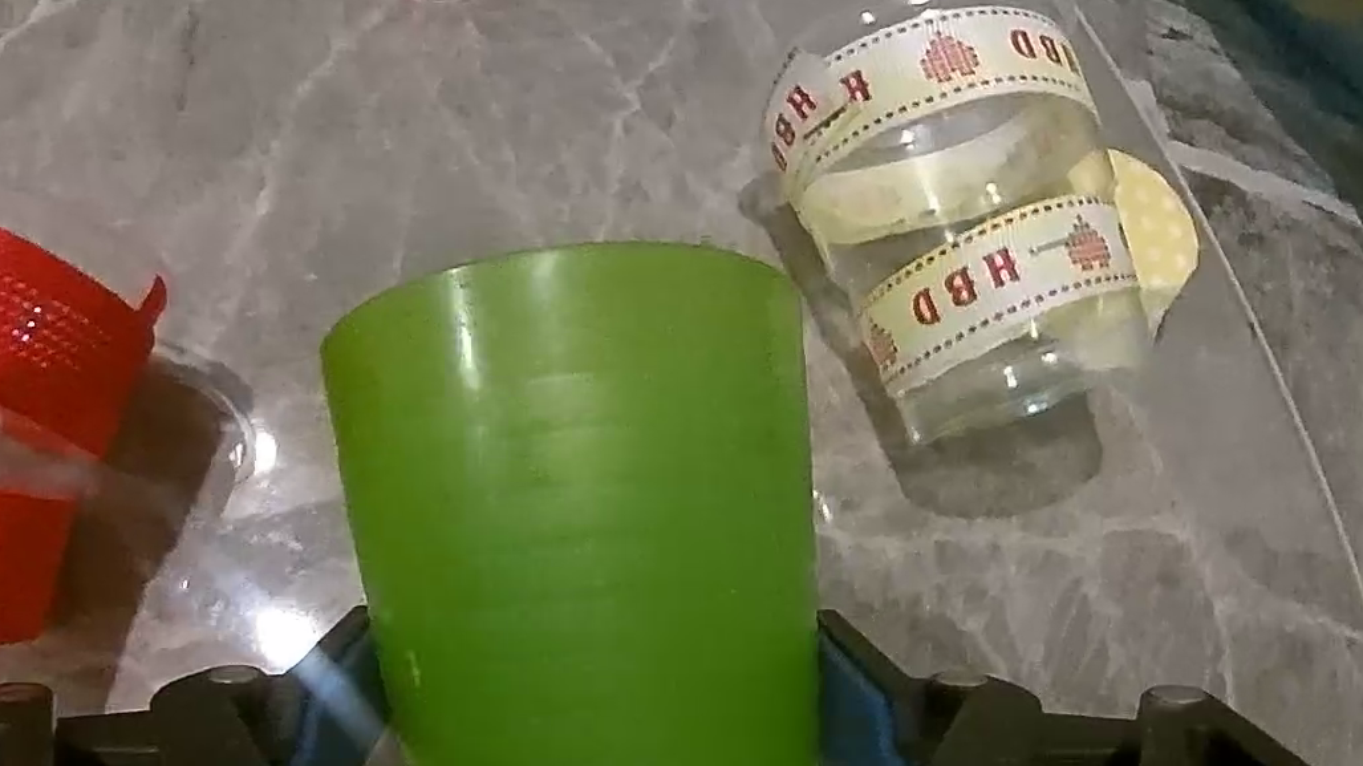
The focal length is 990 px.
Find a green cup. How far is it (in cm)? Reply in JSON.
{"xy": [579, 562], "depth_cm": 10.8}
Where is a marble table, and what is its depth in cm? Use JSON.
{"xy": [276, 20], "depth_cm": 22.0}
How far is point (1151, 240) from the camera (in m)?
0.189
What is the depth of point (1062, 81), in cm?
15.4
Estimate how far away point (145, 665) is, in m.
0.160
